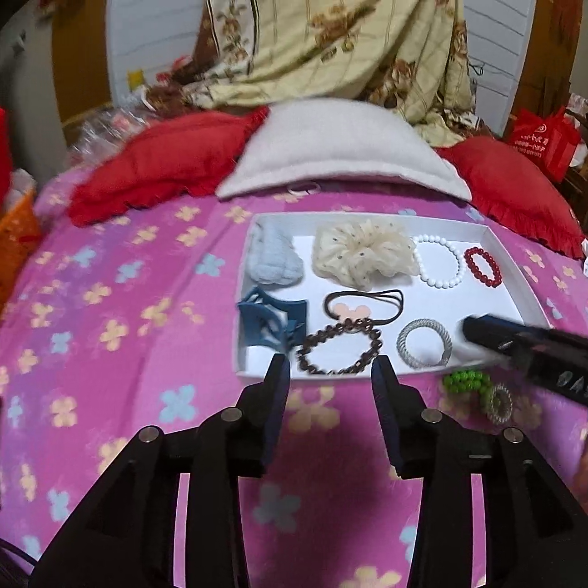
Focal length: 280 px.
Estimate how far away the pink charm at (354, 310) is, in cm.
28.8
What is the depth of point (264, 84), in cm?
65.6
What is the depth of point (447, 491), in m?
0.049
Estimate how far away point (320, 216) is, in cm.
33.4
